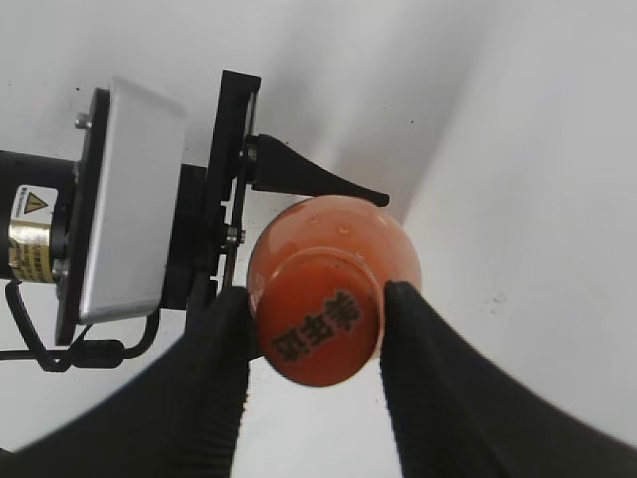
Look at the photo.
For an observer way out past the label at (x=32, y=211) and the orange cap at (x=317, y=316), facing the camera, which would be the foreground object, the label at (x=32, y=211) or the orange cap at (x=317, y=316)?
=> the label
If the orange cap at (x=317, y=316) were in the middle of the frame, which direction, right or left, would the camera turn to put the label at (x=32, y=211) there instead?
=> left
If the label at (x=32, y=211) and the bottle at (x=323, y=259) swapped places, would the label at (x=32, y=211) end up farther right in the picture?
=> yes
If they were exactly equal in size, which would fill less of the frame: the label at (x=32, y=211) or the orange cap at (x=317, y=316)?
=> the label
